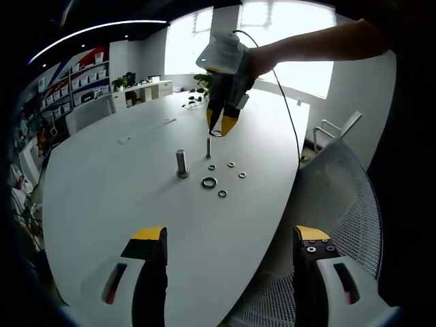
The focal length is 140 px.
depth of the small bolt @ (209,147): 38.8 centimeters.
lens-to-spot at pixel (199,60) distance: 18.5 centimeters.
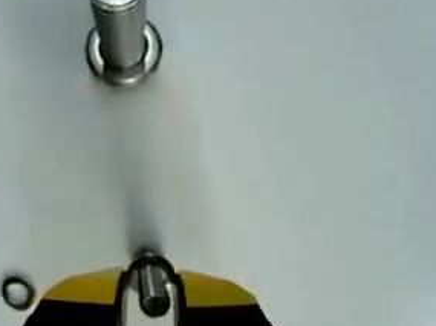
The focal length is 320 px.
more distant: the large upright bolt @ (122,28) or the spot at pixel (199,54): The spot at pixel (199,54).
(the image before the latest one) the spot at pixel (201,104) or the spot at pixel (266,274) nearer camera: The spot at pixel (266,274).
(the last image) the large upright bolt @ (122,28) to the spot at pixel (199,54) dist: 6.6 centimeters.
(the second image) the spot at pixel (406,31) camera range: 20.5 centimeters.
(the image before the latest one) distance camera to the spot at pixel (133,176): 31.4 centimeters.
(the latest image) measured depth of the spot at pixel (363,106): 18.4 centimeters.
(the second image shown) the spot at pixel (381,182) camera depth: 18.3 centimeters.
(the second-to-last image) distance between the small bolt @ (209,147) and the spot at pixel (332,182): 32.2 centimeters.
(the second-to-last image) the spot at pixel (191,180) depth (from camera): 32.8 centimeters.
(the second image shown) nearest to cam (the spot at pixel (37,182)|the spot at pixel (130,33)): The spot at pixel (130,33).
